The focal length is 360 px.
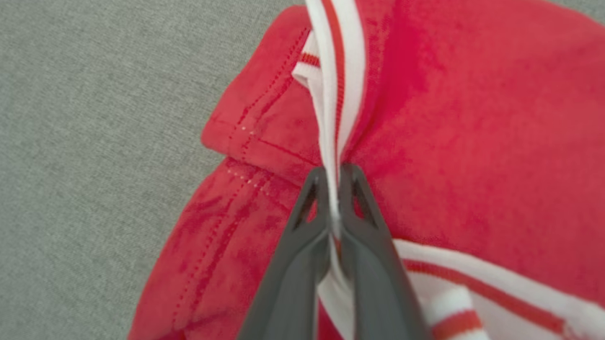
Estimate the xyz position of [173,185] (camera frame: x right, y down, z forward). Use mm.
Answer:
(-56, 7, 160)

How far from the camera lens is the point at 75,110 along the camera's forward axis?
0.179 metres

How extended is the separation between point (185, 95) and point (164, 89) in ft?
0.039

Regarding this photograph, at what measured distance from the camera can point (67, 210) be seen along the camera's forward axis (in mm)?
171

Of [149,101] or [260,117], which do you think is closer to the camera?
[260,117]

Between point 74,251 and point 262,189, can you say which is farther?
point 74,251

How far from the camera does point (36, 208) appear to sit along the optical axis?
6.93 inches

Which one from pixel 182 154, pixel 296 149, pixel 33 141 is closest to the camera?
pixel 296 149

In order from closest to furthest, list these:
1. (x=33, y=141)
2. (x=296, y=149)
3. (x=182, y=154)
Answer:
(x=296, y=149), (x=182, y=154), (x=33, y=141)

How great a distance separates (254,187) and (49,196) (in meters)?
0.117

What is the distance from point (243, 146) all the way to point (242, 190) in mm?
15

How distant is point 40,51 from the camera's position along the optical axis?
19.1cm

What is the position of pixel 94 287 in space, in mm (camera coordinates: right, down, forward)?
(-91, 52, 163)

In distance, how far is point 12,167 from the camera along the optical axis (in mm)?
183

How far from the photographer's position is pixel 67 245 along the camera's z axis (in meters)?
0.169

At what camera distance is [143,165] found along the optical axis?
16.5 cm

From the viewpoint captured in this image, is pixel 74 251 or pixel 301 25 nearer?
pixel 301 25

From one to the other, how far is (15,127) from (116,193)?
0.245ft

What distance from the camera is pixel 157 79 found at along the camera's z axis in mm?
171

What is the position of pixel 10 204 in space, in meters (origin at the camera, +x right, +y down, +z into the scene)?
(-0.144, 0.017, 0.180)

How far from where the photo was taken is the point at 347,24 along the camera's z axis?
98mm

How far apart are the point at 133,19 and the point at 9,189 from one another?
0.105 meters
